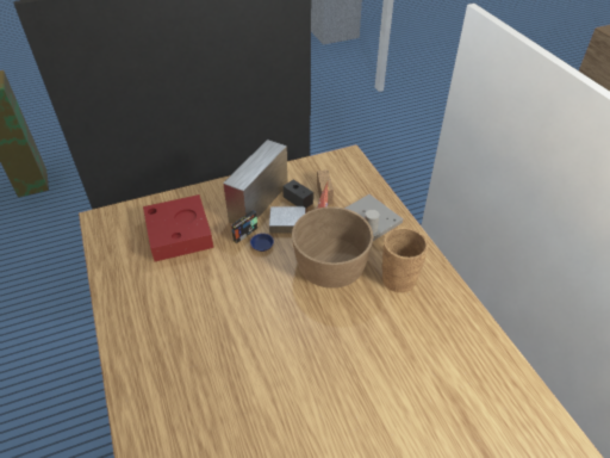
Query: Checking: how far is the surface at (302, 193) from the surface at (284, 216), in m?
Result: 0.077 meters.
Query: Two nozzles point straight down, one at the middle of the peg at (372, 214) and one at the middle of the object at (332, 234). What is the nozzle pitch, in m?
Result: 0.126 meters.
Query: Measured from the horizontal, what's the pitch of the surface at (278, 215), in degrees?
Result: 0 deg.
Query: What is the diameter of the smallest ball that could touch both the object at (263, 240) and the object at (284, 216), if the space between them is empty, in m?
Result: 0.015 meters.
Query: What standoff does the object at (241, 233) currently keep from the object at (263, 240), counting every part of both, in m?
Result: 0.019 meters.
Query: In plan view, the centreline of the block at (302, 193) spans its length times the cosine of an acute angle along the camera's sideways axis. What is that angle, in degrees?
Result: 44 deg.
